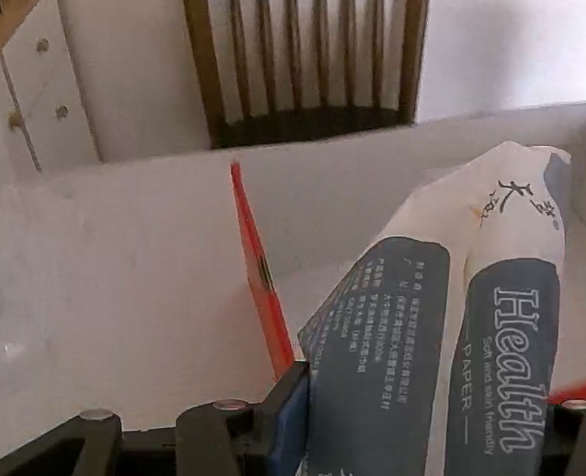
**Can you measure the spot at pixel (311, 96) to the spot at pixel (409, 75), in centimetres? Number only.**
20.5

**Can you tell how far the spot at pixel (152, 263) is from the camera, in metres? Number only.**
0.474

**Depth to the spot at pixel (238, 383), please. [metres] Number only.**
0.389

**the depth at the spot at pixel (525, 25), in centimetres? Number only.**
115.0

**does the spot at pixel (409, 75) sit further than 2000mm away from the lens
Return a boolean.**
false

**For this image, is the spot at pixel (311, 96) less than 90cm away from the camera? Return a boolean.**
false

